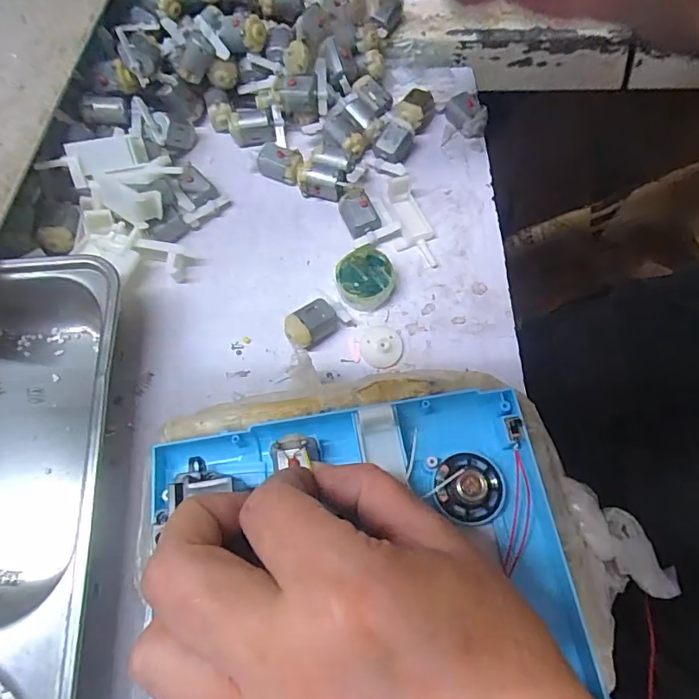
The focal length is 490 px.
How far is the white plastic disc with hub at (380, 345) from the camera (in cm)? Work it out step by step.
Edges: (358, 347), (404, 347)
True span ≈ 2.6 cm
Span in pixels = 404 - 358 = 46 px
Distance from the camera = focal length * true span / span in pixels = 490 * 2.6 / 46 = 27.7 cm
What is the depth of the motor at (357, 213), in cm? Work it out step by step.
Edges: (346, 191), (368, 232)
True span ≈ 2.9 cm
Span in pixels = sqrt((368 - 346)^2 + (232 - 191)^2) = 47 px
Distance from the camera = focal length * true span / span in pixels = 490 * 2.9 / 47 = 30.2 cm
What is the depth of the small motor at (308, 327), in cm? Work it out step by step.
Edges: (287, 339), (335, 310)
True span ≈ 3.1 cm
Span in pixels = sqrt((335 - 287)^2 + (339 - 310)^2) = 56 px
Distance from the camera = focal length * true span / span in pixels = 490 * 3.1 / 56 = 27.1 cm
